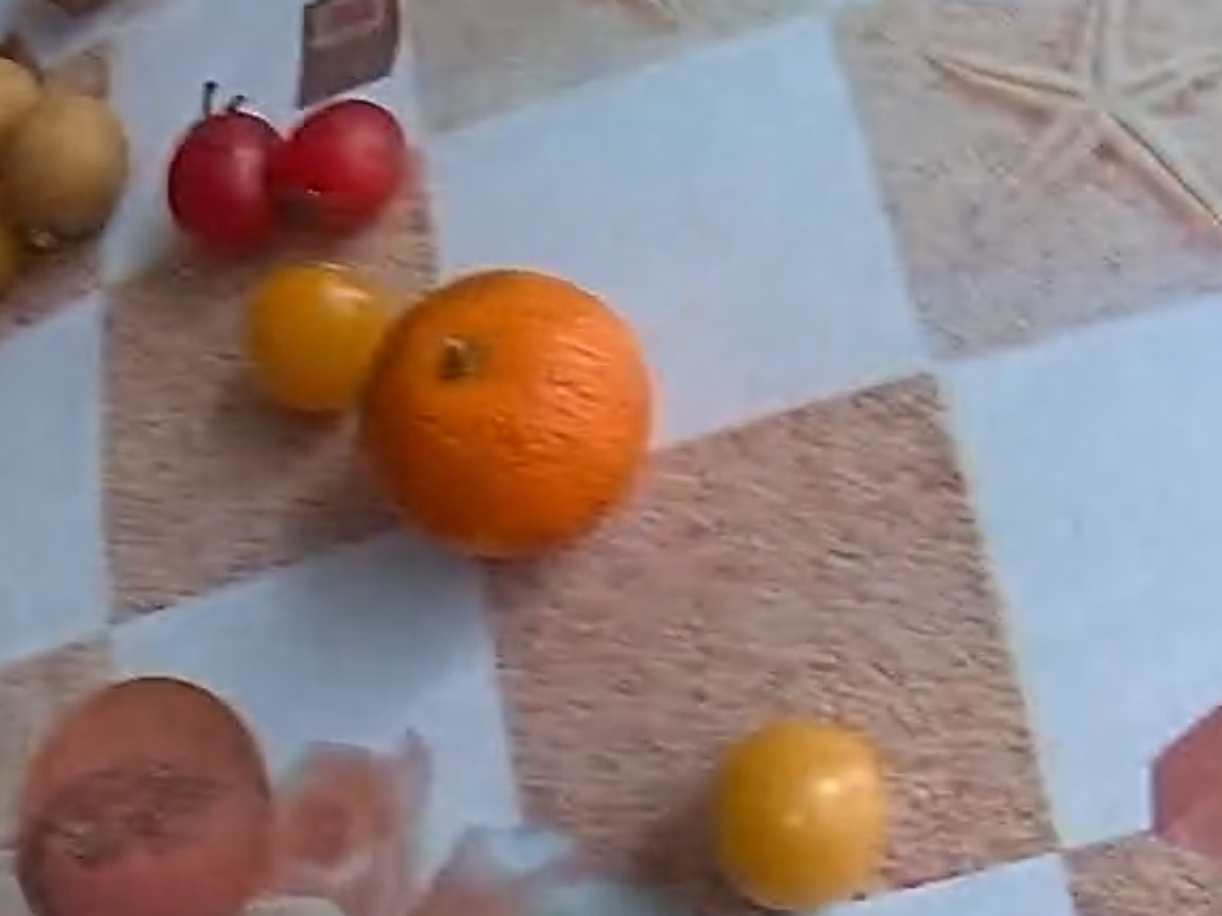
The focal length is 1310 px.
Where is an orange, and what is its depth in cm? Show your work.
Location: (513, 389)
Endpoints: (454, 544), (560, 280)
Apparent size = √((560 − 454)² + (544 − 280)²) = 284 px
Physical size ≈ 3.4 cm
Distance = focal length × physical size / apparent size = 1310 × 3.4 / 284 = 15.7 cm
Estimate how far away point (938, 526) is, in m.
0.163
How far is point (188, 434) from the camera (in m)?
0.190
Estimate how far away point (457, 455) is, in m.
0.148
